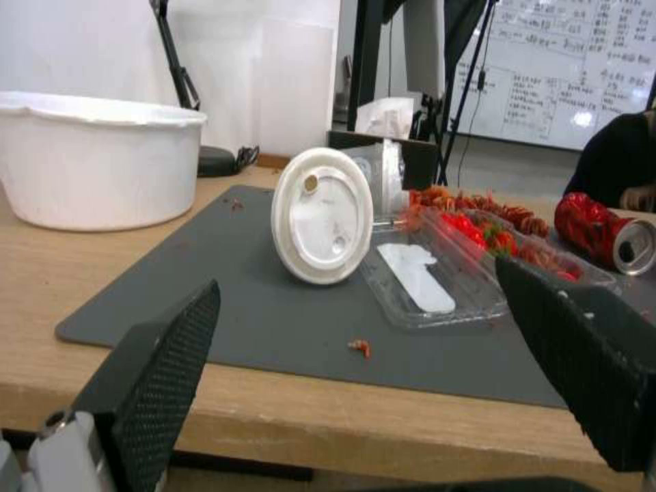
distance the tray near [424, 288] and the spot at pixel [117, 251]
Give it in m. Tell me briefly. It's about 0.294 m.
Which is the far one, the lidded cup near [322, 216] or the spot at pixel [490, 166]? Tell me briefly. Farther: the spot at pixel [490, 166]
So how far away from us is the tray near [424, 288] in this picture (m)? Tell me briefly. Depth: 0.308 m.
I need to know which is nearer the camera, the spot at pixel [461, 51] or the spot at pixel [379, 229]. Tell me briefly. The spot at pixel [379, 229] is in front.
How far into the scene is the spot at pixel [467, 386], counting from the camera (m)? Tell me briefly. Estimated at 0.208 m.
Can you see whether the spot at pixel [386, 233] or the spot at pixel [117, 251] is farther from the camera? Tell me briefly. I think the spot at pixel [386, 233].
Taking depth into account, what's the distance between the lidded cup near [322, 216] and the spot at pixel [467, 386] (m)? Tell me briefly. 0.145 m or so.
Say how far the spot at pixel [461, 51] is from the spot at pixel [379, 229]. Give it in m. Tell me briefly. Estimated: 1.083 m.
